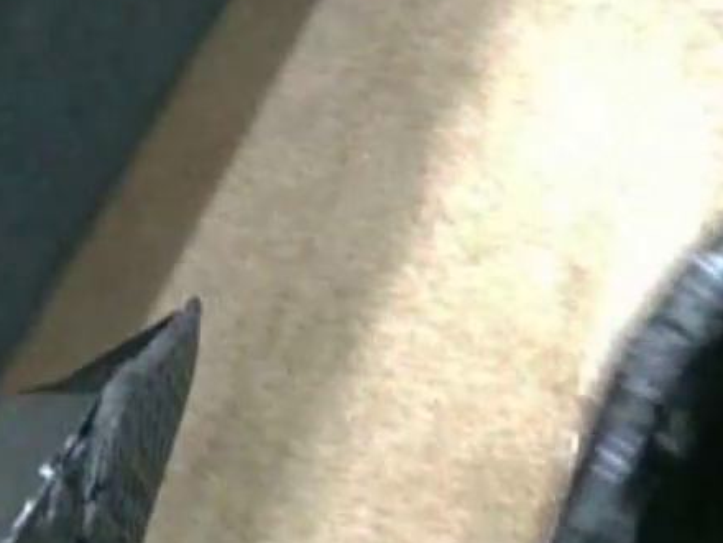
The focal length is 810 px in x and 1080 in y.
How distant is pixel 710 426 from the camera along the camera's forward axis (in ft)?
0.471

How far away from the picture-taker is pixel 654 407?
128mm

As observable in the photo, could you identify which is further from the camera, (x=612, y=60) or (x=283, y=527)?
(x=612, y=60)

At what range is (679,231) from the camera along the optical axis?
490 millimetres

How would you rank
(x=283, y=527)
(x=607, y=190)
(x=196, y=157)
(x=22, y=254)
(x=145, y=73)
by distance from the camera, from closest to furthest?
1. (x=22, y=254)
2. (x=145, y=73)
3. (x=283, y=527)
4. (x=607, y=190)
5. (x=196, y=157)

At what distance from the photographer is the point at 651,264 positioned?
481mm

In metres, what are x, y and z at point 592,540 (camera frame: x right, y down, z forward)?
(0.036, 0.031, 0.119)

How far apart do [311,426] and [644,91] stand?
0.295 meters

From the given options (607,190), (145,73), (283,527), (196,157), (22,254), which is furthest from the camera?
(196,157)

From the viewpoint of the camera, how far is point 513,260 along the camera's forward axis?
50.1cm

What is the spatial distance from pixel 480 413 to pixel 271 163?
0.222 m

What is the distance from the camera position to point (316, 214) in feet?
1.810

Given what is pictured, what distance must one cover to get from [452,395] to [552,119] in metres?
0.184

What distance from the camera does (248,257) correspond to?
0.543 metres

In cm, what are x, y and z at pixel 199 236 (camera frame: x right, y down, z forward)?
(-10.8, -1.8, 56.1)

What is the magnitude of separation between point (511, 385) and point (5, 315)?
0.283m

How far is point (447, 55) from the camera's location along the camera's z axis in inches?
24.08

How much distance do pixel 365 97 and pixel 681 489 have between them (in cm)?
48.4

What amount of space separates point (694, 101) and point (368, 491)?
1.008 feet

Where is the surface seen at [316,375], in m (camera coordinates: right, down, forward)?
(-0.026, 0.047, 0.484)

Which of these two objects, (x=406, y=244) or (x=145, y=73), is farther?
(x=406, y=244)

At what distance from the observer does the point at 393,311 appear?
49.9 centimetres
